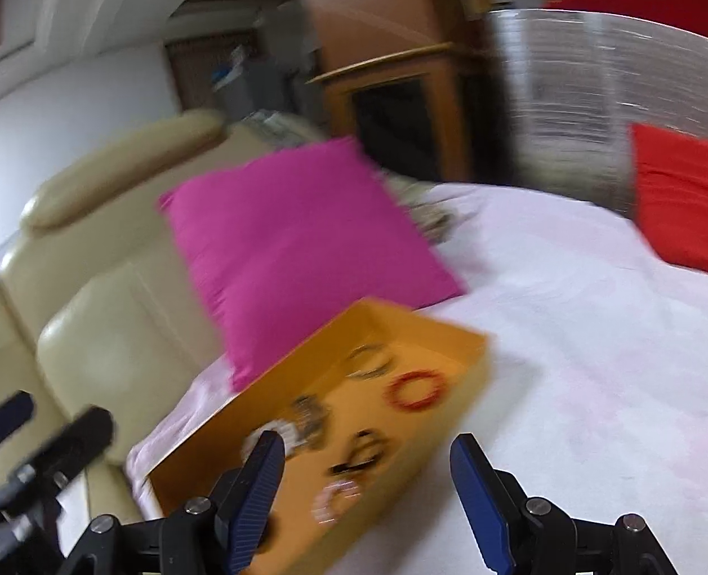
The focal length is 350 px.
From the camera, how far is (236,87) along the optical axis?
12.032 ft

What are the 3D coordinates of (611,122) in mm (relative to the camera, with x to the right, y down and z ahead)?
(694, -501, 686)

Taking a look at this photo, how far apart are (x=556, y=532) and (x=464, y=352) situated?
0.335m

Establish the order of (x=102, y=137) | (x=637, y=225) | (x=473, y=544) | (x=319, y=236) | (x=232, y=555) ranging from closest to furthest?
(x=232, y=555), (x=473, y=544), (x=319, y=236), (x=637, y=225), (x=102, y=137)

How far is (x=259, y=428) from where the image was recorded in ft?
1.271

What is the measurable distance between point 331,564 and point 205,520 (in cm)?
24.7

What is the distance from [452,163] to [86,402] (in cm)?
98.6

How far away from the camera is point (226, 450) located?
0.360 metres

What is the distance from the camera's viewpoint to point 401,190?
33.01 inches

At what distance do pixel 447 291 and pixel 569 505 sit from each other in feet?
1.245

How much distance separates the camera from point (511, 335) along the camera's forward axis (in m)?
0.420

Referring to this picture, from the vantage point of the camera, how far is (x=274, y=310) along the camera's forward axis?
0.452 metres

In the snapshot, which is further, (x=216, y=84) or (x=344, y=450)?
(x=216, y=84)

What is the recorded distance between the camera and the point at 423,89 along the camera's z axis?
802 mm

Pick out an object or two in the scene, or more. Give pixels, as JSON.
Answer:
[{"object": "red rectangular cushion", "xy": [695, 203]}, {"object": "silver foil panel", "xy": [583, 74]}]

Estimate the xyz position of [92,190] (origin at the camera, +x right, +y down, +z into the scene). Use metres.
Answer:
(-0.511, -0.218, 0.522)

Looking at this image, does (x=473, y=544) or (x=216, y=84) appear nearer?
(x=473, y=544)

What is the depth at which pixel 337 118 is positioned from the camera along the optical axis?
3.302ft
